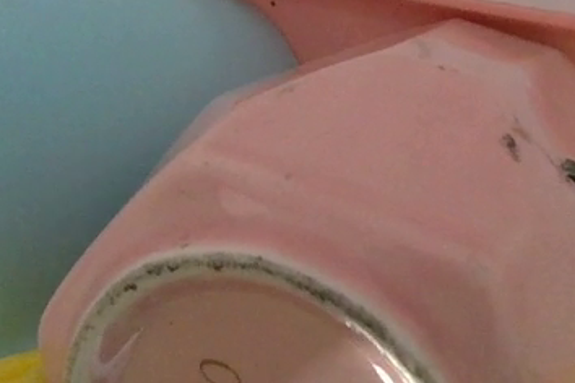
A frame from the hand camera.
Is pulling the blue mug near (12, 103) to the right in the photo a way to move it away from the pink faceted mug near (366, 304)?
no
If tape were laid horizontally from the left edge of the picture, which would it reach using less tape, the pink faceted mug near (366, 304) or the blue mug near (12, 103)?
the blue mug
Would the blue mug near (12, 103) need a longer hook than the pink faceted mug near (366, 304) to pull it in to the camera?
yes
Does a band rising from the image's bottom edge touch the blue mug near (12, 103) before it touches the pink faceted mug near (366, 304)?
no
